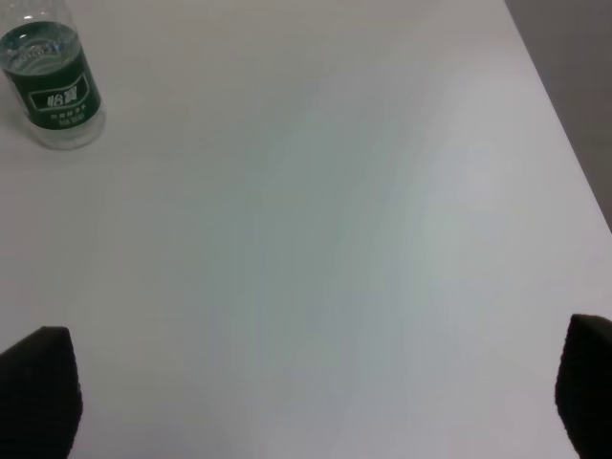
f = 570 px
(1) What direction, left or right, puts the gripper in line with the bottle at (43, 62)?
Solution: left
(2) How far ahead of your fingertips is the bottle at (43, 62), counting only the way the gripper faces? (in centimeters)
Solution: 31.8
